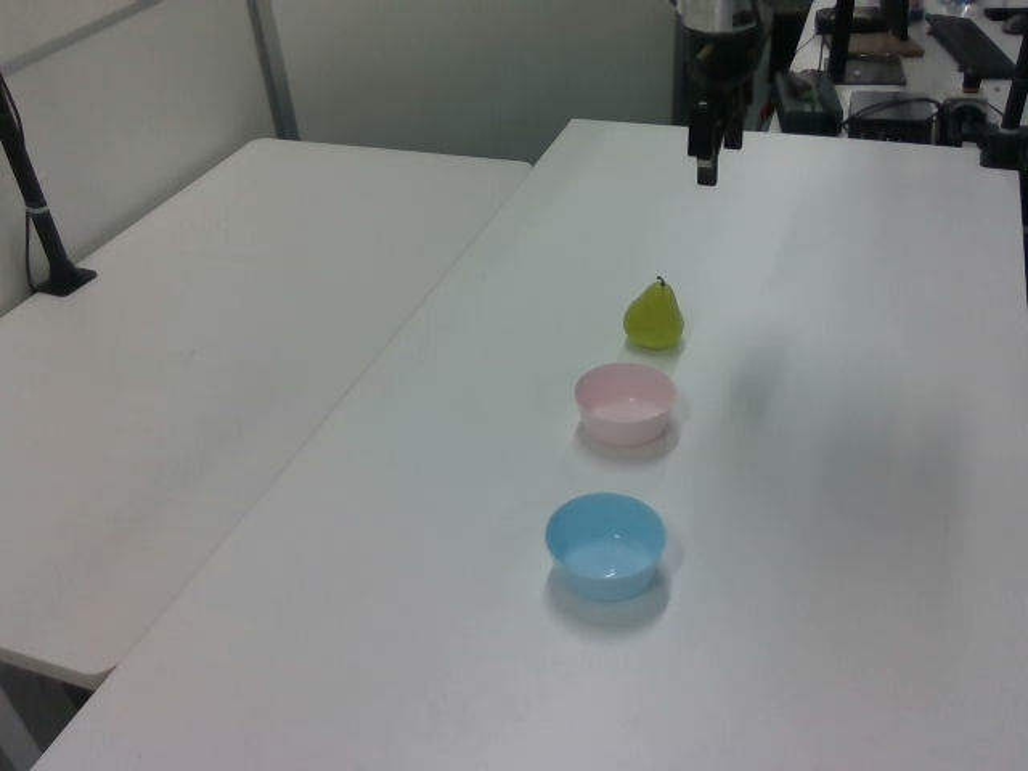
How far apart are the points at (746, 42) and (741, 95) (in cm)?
7.7
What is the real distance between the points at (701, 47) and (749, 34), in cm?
5.1
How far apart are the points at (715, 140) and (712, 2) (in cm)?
14.7
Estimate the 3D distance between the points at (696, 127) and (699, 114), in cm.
1.4
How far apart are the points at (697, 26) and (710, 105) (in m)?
0.080
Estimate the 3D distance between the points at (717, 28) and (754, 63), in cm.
6.6
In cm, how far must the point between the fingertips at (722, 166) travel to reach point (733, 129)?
5.0
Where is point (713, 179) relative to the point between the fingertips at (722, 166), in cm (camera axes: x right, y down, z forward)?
-1.8, 2.4, -4.2
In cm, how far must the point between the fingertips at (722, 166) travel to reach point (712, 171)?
5.6
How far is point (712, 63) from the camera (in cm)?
102.3
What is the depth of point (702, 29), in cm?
100.0
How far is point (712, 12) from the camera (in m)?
0.983
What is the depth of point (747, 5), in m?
0.978
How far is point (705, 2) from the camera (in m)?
0.980
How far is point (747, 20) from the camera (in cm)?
97.7
